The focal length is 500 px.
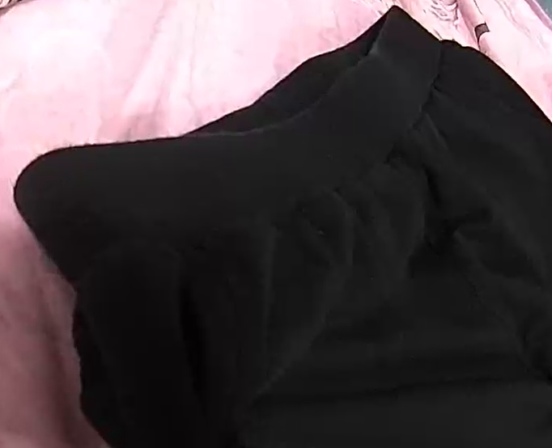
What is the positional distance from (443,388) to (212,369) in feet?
0.297

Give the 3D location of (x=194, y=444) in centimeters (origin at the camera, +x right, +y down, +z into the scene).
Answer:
(-1.4, 4.0, 8.4)

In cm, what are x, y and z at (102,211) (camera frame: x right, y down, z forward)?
(-3.7, -0.3, 10.4)

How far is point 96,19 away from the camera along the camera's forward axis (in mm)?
168

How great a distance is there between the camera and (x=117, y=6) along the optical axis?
6.95 inches

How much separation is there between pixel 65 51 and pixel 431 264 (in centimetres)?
14.7

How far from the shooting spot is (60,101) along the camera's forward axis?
5.66 inches

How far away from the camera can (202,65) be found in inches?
7.36

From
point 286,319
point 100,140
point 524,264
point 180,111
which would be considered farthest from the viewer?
point 524,264

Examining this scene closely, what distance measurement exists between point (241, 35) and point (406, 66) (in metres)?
0.073

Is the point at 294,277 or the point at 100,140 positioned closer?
the point at 294,277

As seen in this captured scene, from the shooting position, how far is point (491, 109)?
22.4 cm

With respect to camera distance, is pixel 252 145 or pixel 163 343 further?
pixel 252 145

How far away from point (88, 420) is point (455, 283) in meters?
0.132

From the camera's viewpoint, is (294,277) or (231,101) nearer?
(294,277)

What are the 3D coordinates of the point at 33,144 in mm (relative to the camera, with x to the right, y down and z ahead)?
(-69, -25, 132)

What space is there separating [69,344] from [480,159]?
0.590 ft

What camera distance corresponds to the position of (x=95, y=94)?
153 mm

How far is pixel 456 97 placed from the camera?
215 millimetres

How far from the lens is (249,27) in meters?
0.217

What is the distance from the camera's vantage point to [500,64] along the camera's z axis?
384mm

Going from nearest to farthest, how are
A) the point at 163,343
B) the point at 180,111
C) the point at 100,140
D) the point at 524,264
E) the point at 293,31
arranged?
the point at 163,343 < the point at 100,140 < the point at 180,111 < the point at 524,264 < the point at 293,31

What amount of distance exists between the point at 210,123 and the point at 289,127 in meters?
0.038
